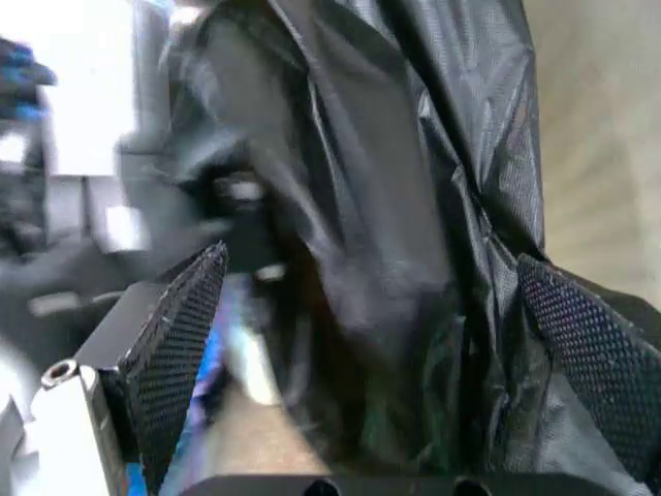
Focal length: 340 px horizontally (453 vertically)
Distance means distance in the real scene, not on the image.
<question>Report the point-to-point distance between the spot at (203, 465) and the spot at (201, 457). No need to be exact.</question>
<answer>Around 0.01 m</answer>
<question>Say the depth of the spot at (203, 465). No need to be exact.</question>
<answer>Around 0.51 m</answer>
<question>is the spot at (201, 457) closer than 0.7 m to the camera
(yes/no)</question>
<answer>Yes</answer>
